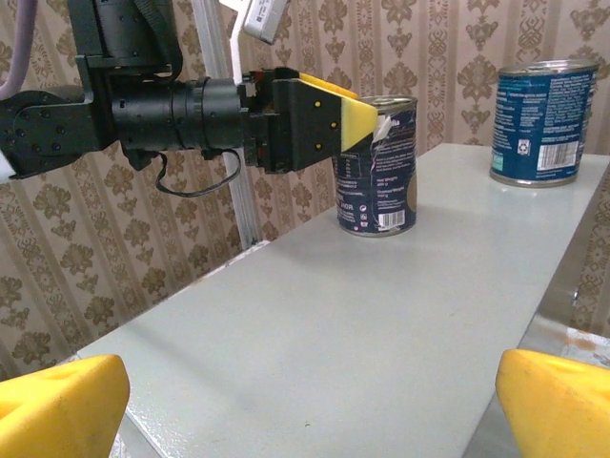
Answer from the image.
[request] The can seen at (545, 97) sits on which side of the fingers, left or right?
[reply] right
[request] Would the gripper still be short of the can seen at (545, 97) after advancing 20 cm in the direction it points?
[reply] yes
